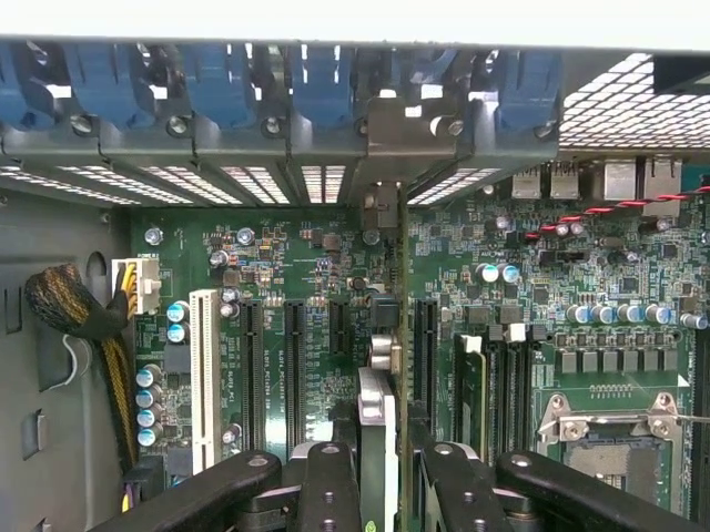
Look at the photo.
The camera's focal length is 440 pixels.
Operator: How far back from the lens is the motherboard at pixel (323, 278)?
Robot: 0.207 metres
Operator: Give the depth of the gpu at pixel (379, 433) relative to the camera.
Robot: 0.128 metres
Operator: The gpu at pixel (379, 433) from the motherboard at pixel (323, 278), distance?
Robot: 0.093 metres
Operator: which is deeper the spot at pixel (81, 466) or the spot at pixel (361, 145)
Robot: The spot at pixel (81, 466)
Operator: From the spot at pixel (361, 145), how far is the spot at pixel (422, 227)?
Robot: 0.115 metres
